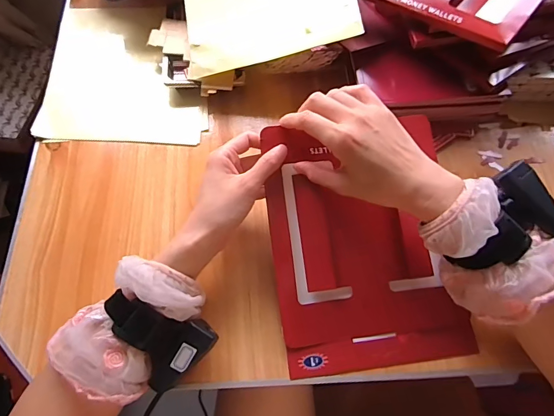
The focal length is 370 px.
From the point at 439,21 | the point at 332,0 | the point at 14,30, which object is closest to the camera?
the point at 439,21

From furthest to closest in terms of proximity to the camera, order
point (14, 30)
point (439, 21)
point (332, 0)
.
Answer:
point (14, 30)
point (332, 0)
point (439, 21)

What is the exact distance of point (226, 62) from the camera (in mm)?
472

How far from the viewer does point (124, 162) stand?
0.463 m

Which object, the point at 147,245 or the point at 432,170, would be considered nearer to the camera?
the point at 432,170

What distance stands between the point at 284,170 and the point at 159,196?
0.159 m

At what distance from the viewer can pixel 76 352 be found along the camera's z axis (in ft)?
1.007

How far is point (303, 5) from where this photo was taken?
46.9 centimetres

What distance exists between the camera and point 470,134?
496mm

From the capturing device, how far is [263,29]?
1.552 feet

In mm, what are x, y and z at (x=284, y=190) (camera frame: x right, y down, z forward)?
(7, -18, 400)

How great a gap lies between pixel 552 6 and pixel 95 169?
0.568 m

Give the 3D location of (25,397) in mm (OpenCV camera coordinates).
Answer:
(-215, 162, 308)

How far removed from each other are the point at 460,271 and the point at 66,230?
0.424 meters

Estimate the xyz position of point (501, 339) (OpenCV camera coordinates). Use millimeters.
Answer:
(223, 131, 384)

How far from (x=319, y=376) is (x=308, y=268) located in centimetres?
10.7

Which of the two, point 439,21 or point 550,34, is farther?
point 550,34

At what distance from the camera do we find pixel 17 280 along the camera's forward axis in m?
0.395

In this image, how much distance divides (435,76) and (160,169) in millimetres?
368

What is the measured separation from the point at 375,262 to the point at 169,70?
1.187 ft

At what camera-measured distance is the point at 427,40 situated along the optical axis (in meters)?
0.437

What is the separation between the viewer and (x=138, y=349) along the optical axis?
1.079ft

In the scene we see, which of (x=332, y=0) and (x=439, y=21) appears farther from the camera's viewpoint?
(x=332, y=0)
